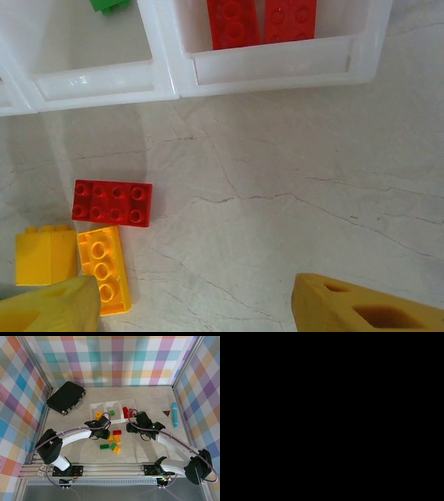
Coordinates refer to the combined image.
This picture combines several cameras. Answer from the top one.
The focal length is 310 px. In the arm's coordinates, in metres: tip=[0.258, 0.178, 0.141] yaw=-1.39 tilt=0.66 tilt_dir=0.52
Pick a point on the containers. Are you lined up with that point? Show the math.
Containers: at (100, 86)
Going straight down, the gripper lands at: (241, 254)
Offset right in the picture ≈ -0.091 m
Offset up in the picture ≈ 0.118 m
Picture right, in the arm's axes = (cos(yaw), sin(yaw)) = (cos(-1.39), sin(-1.39)) = (0.180, -0.984)
Picture up, in the arm's axes = (-sin(yaw), cos(yaw)) = (0.984, 0.180)
Move = offset right · picture right + offset up · picture up = -0.091 · (0.180, -0.984) + 0.118 · (0.984, 0.180) = (0.100, 0.111) m
Goal = tip + move = (0.258, 0.178) + (0.100, 0.111) = (0.358, 0.289) m
Length of the move = √(0.100² + 0.111²) = 0.149 m
Lined up (within 0.02 m)? 0.149 ≥ 0.02, so no
